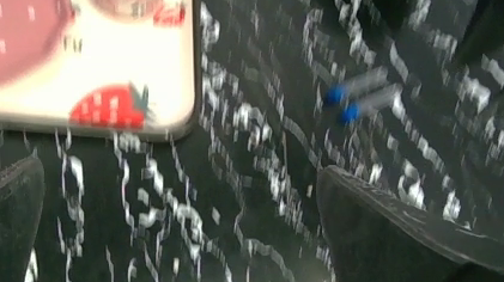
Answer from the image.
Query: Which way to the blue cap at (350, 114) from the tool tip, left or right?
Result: right
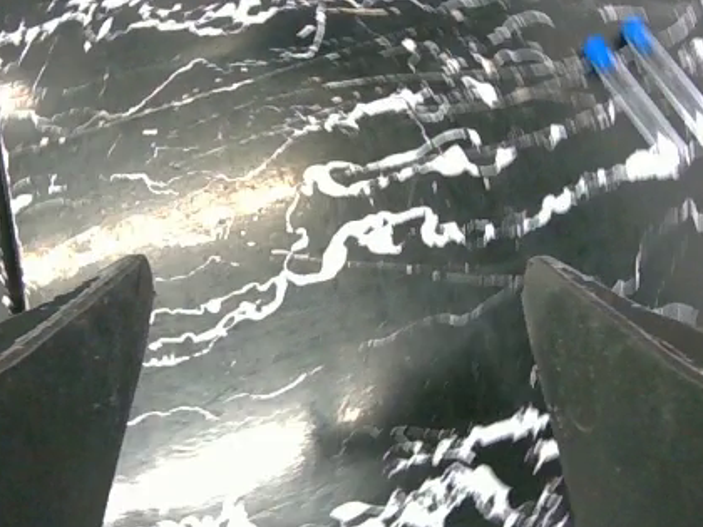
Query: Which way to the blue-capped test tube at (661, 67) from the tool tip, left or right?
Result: right
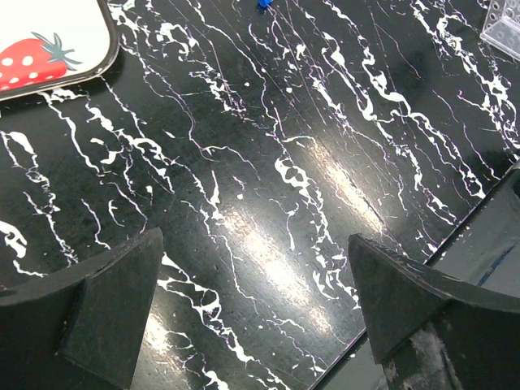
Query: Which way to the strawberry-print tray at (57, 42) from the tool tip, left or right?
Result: left
